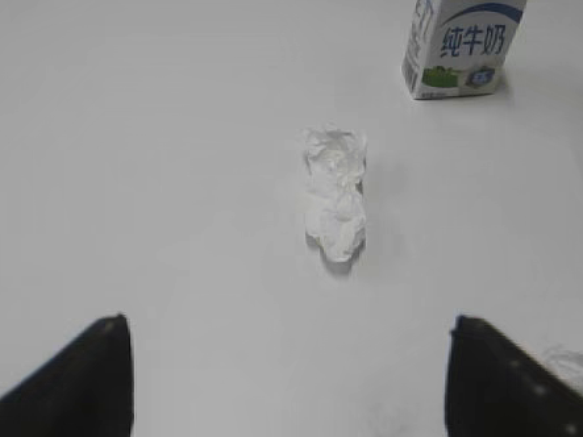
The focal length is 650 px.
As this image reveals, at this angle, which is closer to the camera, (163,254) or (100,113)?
(163,254)

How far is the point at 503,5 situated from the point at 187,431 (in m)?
0.331

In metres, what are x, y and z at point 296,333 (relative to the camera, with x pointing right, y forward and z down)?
(0.003, 0.368, 0.065)

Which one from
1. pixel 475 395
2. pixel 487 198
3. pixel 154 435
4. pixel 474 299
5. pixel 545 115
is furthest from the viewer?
pixel 545 115

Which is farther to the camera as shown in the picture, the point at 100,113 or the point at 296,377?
the point at 100,113

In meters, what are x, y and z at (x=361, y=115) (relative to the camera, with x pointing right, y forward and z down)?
(0.051, 0.474, -0.076)

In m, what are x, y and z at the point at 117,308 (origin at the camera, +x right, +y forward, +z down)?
(-0.100, 0.372, 0.052)

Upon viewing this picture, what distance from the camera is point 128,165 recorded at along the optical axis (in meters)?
0.435

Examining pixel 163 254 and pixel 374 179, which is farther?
pixel 374 179

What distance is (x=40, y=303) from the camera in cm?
37.1

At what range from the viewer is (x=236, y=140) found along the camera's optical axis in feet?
1.489

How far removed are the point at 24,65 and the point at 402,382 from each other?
1.187ft

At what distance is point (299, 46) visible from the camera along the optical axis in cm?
51.8

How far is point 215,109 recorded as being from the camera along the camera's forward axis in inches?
18.56

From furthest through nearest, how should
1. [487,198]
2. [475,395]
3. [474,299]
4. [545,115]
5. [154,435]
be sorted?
[545,115]
[487,198]
[474,299]
[154,435]
[475,395]

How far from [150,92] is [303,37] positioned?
135 mm

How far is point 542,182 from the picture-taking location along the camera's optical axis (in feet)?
1.455

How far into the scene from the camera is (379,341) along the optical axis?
1.205 ft

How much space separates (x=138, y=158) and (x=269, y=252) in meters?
0.117

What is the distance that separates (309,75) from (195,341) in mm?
235

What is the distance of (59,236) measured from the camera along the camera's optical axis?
0.399 meters

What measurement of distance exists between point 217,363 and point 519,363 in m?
0.272

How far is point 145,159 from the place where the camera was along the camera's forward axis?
0.439 meters
